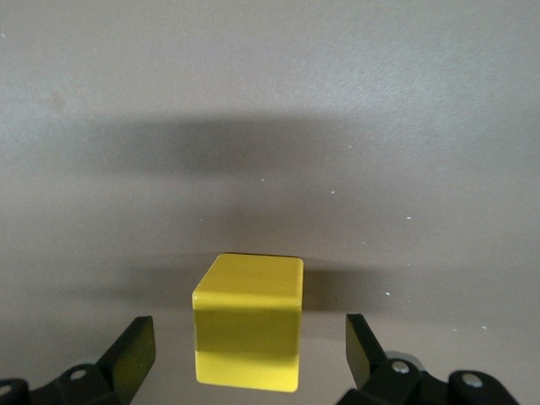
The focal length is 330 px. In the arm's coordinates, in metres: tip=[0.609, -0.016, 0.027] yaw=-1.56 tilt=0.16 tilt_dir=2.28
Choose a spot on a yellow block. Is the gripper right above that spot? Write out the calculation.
Yellow block: at (248, 295)
Spot straight below the gripper: (250, 322)
Gap right in the picture ≈ 0.001 m
Gap up in the picture ≈ 0.018 m
Picture right, in the arm's axes = (cos(yaw), sin(yaw)) = (cos(-1.56), sin(-1.56)) = (0.011, -1.000)
Picture up, in the arm's axes = (-sin(yaw), cos(yaw)) = (1.000, 0.011)
Move = gap right × picture right + gap up × picture up = 0.001 × (0.011, -1.000) + 0.018 × (1.000, 0.011) = (0.018, -0.001) m
Target = tip + move = (0.609, -0.016) + (0.018, -0.001) = (0.627, -0.017) m
Length of the move = √(0.018² + (-0.001)²) = 0.018 m
Lined up (within 0.02 m)? 0.018 < 0.02, so yes
